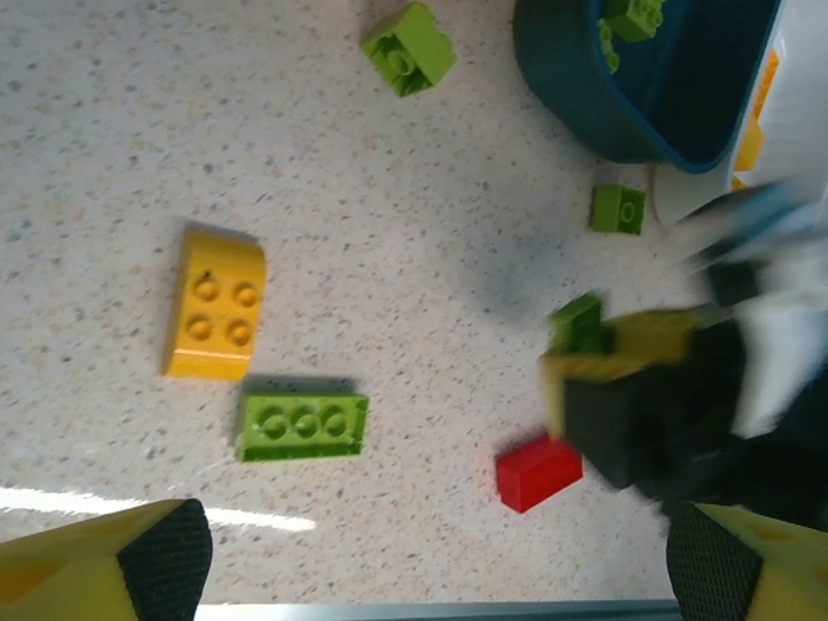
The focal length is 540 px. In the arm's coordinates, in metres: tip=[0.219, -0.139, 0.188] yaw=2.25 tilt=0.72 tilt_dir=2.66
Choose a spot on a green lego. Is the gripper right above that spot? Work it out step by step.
Green lego: pixel (407, 47)
Where the gripper would land: (192, 354)
Error right in the image ≈ 0.097 m
Error up in the image ≈ 0.127 m
Image right, in the arm's axes = (cos(yaw), sin(yaw)) = (cos(2.25), sin(2.25)) = (-0.628, 0.778)
Image up, in the arm's axes = (-sin(yaw), cos(yaw)) = (-0.778, -0.628)
Move = error right × image right + error up × image up = 0.097 × (-0.628, 0.778) + 0.127 × (-0.778, -0.628) = (-0.160, -0.004) m
New position = tip + move = (0.219, -0.139) + (-0.160, -0.004) = (0.059, -0.143) m
Distance to move = √((-0.160)² + (-0.004)²) = 0.160 m
Lined up (within 0.02 m)? 0.160 ≥ 0.02, so no
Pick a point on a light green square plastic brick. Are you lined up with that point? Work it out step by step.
Light green square plastic brick: pixel (617, 207)
Where the gripper would land: (192, 354)
Error right in the image ≈ 0.270 m
Error up in the image ≈ 0.060 m
Image right, in the arm's axes = (cos(yaw), sin(yaw)) = (cos(2.25), sin(2.25)) = (-0.628, 0.778)
Image up, in the arm's axes = (-sin(yaw), cos(yaw)) = (-0.778, -0.628)
Move = error right × image right + error up × image up = 0.270 × (-0.628, 0.778) + 0.060 × (-0.778, -0.628) = (-0.216, 0.172) m
New position = tip + move = (0.219, -0.139) + (-0.216, 0.172) = (0.003, 0.033) m
Distance to move = √((-0.216)² + 0.172²) = 0.276 m
Lined up (within 0.02 m)? 0.276 ≥ 0.02, so no
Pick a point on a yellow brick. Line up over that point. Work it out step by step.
Yellow brick: pixel (213, 325)
Where the gripper would land: (192, 354)
Error right in the image ≈ 0.009 m
Error up in the image ≈ 0.011 m
Image right, in the arm's axes = (cos(yaw), sin(yaw)) = (cos(2.25), sin(2.25)) = (-0.628, 0.778)
Image up, in the arm's axes = (-sin(yaw), cos(yaw)) = (-0.778, -0.628)
Move = error right × image right + error up × image up = 0.009 × (-0.628, 0.778) + 0.011 × (-0.778, -0.628) = (-0.014, 0.000) m
New position = tip + move = (0.219, -0.139) + (-0.014, 0.000) = (0.205, -0.139) m
Distance to move = √((-0.014)² + 0.000²) = 0.014 m
Already lined up (within 0.02 m)? 0.014 < 0.02, so yes
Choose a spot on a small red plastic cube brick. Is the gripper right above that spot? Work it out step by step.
Small red plastic cube brick: pixel (534, 471)
Where the gripper would land: (192, 354)
Error right in the image ≈ 0.200 m
Error up in the image ≈ -0.109 m
Image right, in the arm's axes = (cos(yaw), sin(yaw)) = (cos(2.25), sin(2.25)) = (-0.628, 0.778)
Image up, in the arm's axes = (-sin(yaw), cos(yaw)) = (-0.778, -0.628)
Move = error right × image right + error up × image up = 0.200 × (-0.628, 0.778) + (-0.109) × (-0.778, -0.628) = (-0.041, 0.224) m
New position = tip + move = (0.219, -0.139) + (-0.041, 0.224) = (0.178, 0.085) m
Distance to move = √((-0.041)² + 0.224²) = 0.228 m
Lined up (within 0.02 m)? 0.228 ≥ 0.02, so no
